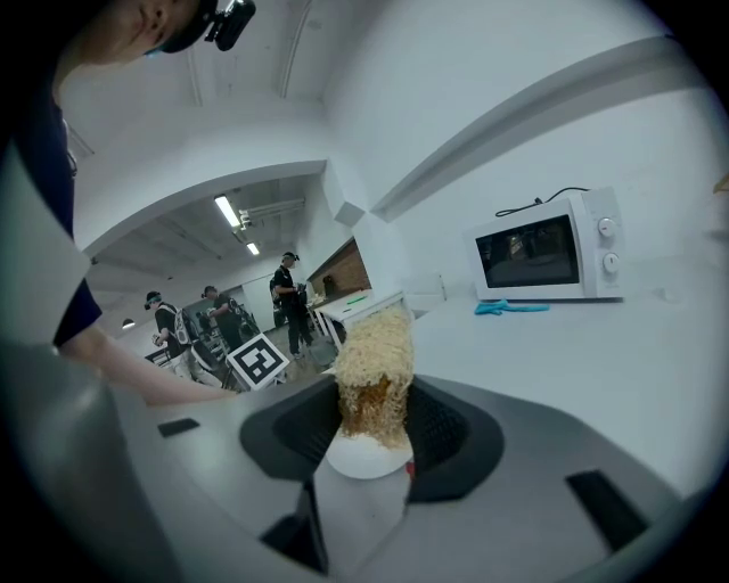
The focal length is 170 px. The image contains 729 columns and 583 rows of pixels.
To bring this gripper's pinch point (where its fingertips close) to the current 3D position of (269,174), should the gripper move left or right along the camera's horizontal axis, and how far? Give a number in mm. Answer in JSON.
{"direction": "left", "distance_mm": 925}

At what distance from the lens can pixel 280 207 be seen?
2.957 metres

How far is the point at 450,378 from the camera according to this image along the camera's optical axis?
0.274 metres

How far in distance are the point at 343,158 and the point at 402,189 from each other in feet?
2.373

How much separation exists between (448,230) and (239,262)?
5770 millimetres

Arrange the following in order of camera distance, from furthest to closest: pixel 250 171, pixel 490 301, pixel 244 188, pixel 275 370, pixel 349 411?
pixel 244 188 > pixel 250 171 > pixel 490 301 > pixel 275 370 > pixel 349 411

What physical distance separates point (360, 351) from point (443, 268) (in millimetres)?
1206

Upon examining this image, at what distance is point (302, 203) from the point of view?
313.4cm

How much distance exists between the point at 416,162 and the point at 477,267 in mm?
797

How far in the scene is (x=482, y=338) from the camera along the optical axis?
0.347 meters

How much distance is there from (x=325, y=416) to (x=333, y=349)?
7.083 feet

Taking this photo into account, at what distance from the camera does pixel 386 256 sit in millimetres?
1509

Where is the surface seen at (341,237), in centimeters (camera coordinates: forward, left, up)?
(227.5, 40.0, 72.5)

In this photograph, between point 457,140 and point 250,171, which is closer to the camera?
point 457,140

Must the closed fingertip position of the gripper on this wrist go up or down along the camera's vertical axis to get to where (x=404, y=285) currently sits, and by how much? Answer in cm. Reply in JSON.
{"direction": "up", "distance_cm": 8.7}

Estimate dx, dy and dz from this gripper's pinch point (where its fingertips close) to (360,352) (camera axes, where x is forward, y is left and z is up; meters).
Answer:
(-0.008, -0.001, 0.016)

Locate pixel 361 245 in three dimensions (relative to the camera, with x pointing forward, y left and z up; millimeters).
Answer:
(1717, 89, 459)

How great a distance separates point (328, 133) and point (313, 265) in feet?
10.008

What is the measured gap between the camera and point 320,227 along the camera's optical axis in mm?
2830

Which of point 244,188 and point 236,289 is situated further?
point 236,289

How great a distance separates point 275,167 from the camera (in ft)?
3.995

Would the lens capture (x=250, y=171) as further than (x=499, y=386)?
Yes

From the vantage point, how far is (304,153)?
4.241 ft

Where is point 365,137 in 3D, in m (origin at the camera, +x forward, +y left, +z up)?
(1.133, 0.044, 1.258)

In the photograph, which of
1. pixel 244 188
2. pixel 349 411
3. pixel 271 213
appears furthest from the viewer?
pixel 271 213

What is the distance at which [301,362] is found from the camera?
254.6cm

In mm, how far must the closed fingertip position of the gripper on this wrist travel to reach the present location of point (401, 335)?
36
